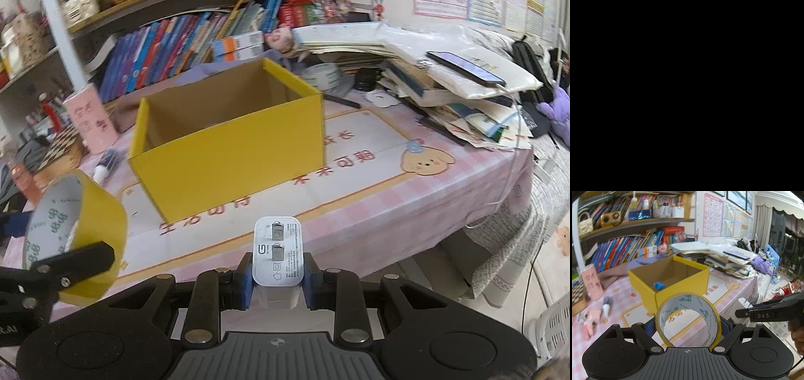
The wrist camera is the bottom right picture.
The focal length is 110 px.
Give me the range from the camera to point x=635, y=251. ~69.5 cm
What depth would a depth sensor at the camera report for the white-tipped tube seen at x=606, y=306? ~32.8 cm
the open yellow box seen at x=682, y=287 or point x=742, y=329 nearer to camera Point x=742, y=329
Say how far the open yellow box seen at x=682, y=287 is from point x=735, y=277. ~41.8 cm
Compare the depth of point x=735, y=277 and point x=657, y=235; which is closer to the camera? Point x=735, y=277
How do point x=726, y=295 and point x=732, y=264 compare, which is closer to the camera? Point x=726, y=295
